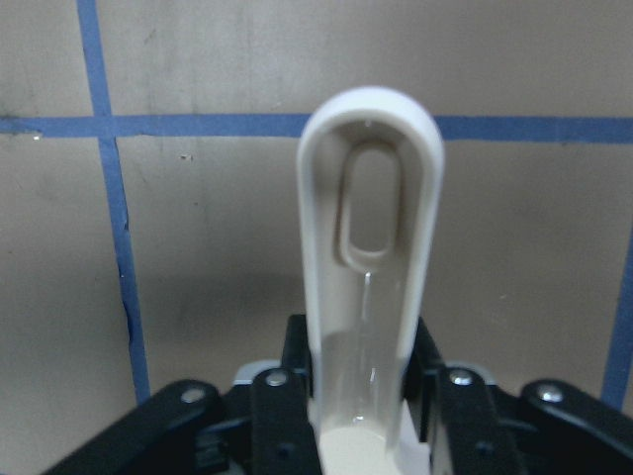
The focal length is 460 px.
Prompt: Depth of pixel column 58, row 27 from the viewer, in m? Roughly is fine. Just the number.
Response: 0.22

Prompt: How far does pixel column 88, row 265 lie from the point of view of this shot, in m? Roughly is fine. Just the number.
Response: 0.25

Prompt: Does pixel column 200, row 325 lie farther from the camera than pixel column 378, row 46?
Response: Yes

Prompt: Which one is deeper in the image, pixel column 123, row 372 or pixel column 304, row 151?
Response: pixel column 123, row 372

Prompt: how far is pixel column 123, row 372 from pixel column 88, row 265 in real life
Use m. Roughly is fine. Just the number.
Response: 0.06

